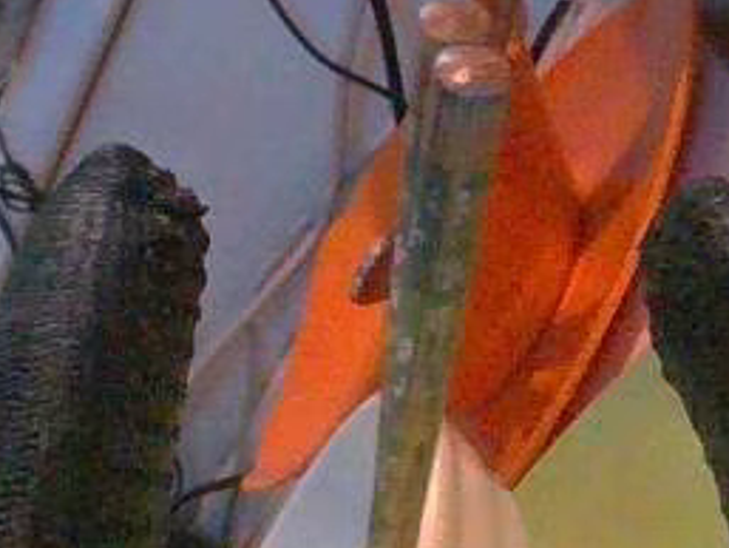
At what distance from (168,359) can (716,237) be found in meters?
0.044

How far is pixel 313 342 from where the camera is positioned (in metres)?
0.445

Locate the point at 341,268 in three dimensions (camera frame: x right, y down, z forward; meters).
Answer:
(-0.009, -0.002, 0.462)

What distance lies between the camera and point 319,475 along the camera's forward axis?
0.845 feet

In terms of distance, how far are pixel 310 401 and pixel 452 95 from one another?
334mm

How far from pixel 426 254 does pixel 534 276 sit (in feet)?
0.818

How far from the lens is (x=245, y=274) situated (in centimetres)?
58.9

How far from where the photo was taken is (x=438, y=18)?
0.308ft

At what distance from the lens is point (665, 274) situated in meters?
0.100

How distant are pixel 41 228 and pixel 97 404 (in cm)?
2.3

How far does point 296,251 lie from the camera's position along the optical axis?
578mm

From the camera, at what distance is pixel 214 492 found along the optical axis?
63.8cm

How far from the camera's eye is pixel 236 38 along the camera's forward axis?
0.529 m

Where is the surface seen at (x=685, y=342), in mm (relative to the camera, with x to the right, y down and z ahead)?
(27, 6, 98)

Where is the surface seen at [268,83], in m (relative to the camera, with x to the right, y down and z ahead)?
(-0.046, -0.091, 0.539)

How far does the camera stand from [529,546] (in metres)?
0.198

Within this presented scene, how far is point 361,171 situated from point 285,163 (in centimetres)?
3.8
